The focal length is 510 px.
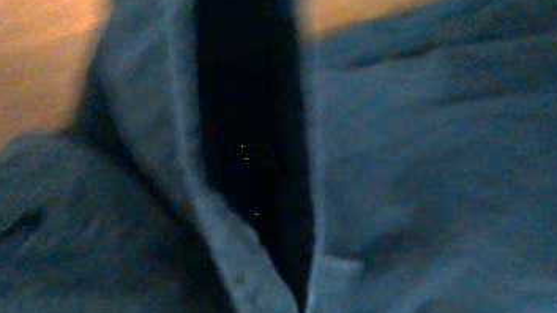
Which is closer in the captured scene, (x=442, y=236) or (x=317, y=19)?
(x=442, y=236)

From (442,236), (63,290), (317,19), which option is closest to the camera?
(63,290)

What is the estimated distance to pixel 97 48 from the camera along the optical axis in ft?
0.834

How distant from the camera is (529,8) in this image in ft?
0.934

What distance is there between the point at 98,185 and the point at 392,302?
0.452 ft

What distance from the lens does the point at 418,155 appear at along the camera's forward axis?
251 mm

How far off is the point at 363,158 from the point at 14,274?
16.0cm

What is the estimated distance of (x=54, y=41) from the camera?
9.97 inches

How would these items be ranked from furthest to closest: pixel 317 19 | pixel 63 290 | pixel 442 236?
pixel 317 19, pixel 442 236, pixel 63 290

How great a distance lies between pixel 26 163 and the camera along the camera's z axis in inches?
8.95

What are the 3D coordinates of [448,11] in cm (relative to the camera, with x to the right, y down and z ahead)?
(9.3, -7.9, 27.9)

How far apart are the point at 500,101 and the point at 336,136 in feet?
0.302

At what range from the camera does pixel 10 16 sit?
0.254 m

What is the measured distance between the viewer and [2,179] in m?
0.225

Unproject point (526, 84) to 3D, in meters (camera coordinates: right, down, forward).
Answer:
(0.133, -0.038, 0.269)

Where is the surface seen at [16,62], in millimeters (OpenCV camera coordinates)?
(-124, -44, 249)

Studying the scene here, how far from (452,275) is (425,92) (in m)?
0.092

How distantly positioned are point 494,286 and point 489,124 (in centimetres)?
8.3

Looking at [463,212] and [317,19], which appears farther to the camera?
[317,19]

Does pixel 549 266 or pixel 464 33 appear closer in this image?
pixel 549 266

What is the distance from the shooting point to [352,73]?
10.14 inches

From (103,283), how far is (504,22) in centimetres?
24.3

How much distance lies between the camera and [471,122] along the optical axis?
260 millimetres
